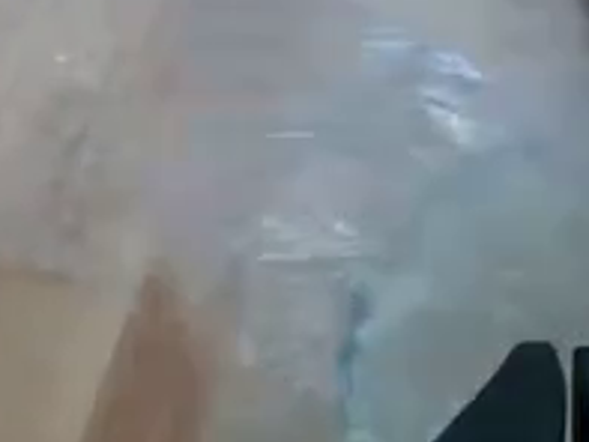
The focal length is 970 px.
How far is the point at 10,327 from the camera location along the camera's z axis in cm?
25.0

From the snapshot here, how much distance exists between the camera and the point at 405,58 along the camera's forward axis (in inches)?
12.37

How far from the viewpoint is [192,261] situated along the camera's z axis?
0.261 metres

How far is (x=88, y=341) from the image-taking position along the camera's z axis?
0.246 m

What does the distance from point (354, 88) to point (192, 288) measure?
0.290ft

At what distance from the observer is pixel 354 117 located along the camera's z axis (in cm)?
29.6

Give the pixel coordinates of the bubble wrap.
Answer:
(563, 318)

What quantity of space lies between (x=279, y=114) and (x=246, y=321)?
0.251 feet

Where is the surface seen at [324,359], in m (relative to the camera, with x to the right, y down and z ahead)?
(0.008, 0.034, 0.239)

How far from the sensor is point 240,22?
32.8 cm

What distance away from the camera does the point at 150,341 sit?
0.802ft

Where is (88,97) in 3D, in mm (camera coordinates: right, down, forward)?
(-59, -37, 305)

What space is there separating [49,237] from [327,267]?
7.3 cm

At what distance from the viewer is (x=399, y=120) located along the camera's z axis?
0.294m
